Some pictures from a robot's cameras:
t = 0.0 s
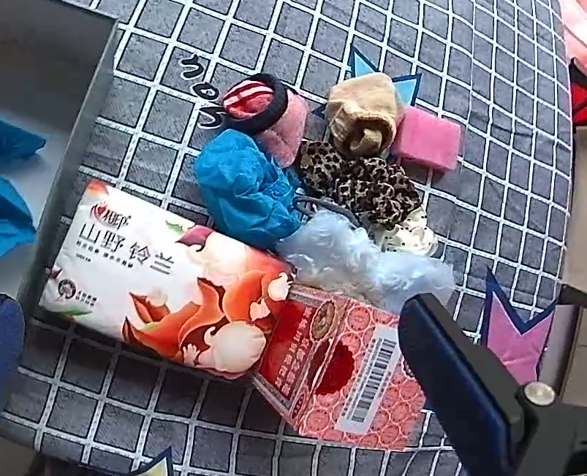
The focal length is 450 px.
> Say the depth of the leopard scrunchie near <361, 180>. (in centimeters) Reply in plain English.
In camera coordinates, the leopard scrunchie near <361, 180> has a depth of 36.9 cm.
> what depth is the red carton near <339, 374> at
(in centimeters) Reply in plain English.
The distance from the camera to the red carton near <339, 374> comes out to 23.2 cm.
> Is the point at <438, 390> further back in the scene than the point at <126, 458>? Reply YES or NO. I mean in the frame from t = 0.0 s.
NO
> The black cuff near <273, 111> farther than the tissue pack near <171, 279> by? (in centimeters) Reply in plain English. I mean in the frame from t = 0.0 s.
The distance from the camera to the black cuff near <273, 111> exceeds that to the tissue pack near <171, 279> by 4.9 cm.
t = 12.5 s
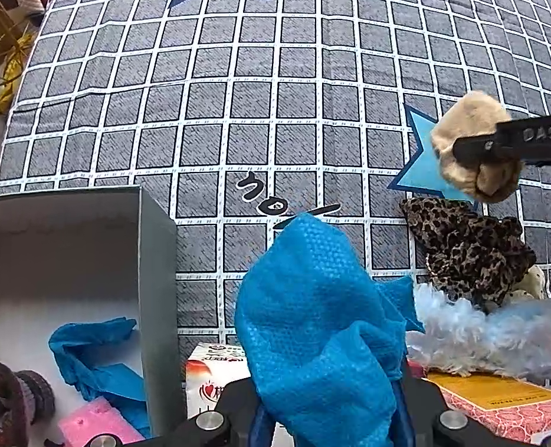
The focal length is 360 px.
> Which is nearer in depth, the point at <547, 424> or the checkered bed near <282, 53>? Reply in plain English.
Out of the point at <547, 424> and the checkered bed near <282, 53>, closest to the camera is the point at <547, 424>.
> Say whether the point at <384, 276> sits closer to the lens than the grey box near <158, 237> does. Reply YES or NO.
NO
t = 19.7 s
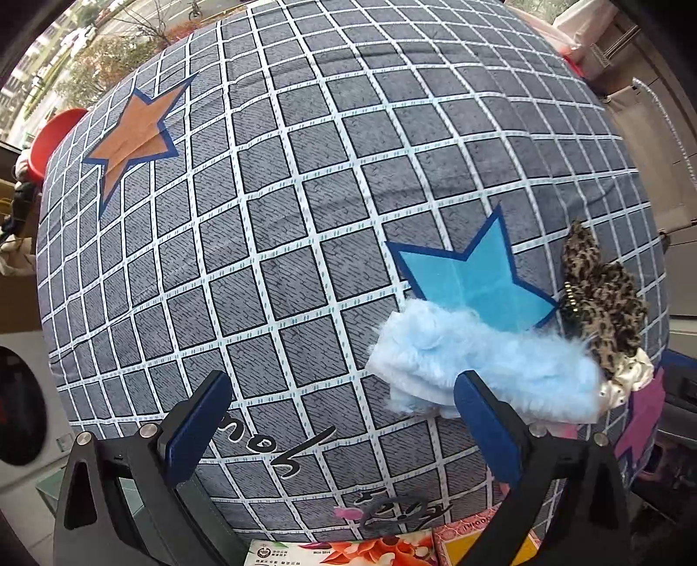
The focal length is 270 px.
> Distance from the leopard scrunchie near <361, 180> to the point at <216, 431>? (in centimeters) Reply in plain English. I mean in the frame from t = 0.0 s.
Measured point to point, the point at <216, 431> and the leopard scrunchie near <361, 180> are 24.2 cm apart.
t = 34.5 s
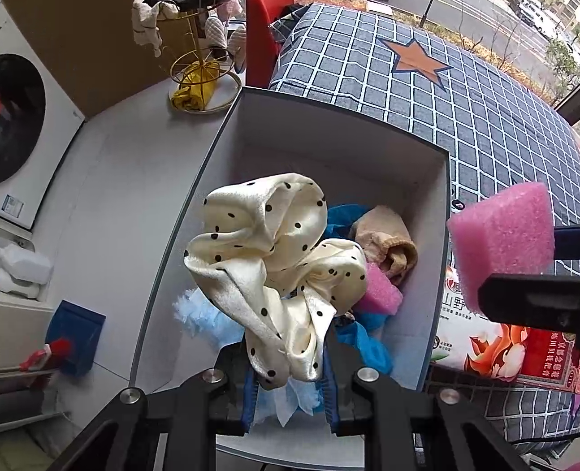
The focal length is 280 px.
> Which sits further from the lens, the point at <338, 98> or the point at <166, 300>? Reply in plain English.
Between the point at <166, 300> and the point at <338, 98>, the object deeper in the scene is the point at <338, 98>.
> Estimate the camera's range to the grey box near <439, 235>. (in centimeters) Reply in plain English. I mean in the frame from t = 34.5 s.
Judging by eye, the grey box near <439, 235> is 21.0 cm from the camera.
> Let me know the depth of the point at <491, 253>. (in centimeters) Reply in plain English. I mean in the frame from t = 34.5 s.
The camera is separated from the point at <491, 253> by 8.3 cm.
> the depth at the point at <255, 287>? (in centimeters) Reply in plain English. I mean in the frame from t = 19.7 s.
Relative to the camera, the point at <255, 287> sits at a depth of 16.0 cm.
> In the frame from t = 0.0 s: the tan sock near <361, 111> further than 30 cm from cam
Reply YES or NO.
YES
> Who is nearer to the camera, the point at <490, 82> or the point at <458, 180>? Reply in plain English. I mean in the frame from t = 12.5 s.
Comparing the point at <490, 82> and the point at <458, 180>, the smaller distance from the camera belongs to the point at <458, 180>.
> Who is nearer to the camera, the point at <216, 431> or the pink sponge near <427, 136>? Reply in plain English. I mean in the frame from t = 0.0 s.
From the camera's viewpoint, the closer of the point at <216, 431> and the pink sponge near <427, 136> is the point at <216, 431>.
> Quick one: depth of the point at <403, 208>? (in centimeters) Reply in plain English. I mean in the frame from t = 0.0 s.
The point at <403, 208> lies at roughly 36.6 cm from the camera.
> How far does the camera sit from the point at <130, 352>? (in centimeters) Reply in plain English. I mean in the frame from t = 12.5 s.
Seen from the camera, the point at <130, 352> lies at a depth of 25.7 cm.
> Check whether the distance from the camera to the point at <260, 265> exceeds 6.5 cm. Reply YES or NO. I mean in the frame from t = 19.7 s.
YES
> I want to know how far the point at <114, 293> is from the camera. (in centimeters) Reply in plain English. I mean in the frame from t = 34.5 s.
Relative to the camera, the point at <114, 293> sits at a depth of 79.1 cm.
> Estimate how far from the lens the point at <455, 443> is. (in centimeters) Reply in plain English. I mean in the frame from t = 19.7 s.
From where the picture was taken, the point at <455, 443> is about 15.5 cm away.
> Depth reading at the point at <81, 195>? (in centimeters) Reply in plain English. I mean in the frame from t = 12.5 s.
Seen from the camera, the point at <81, 195> lies at a depth of 19.0 cm.
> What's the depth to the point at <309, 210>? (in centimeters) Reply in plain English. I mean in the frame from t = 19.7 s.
The photo places the point at <309, 210> at a depth of 16.0 cm.
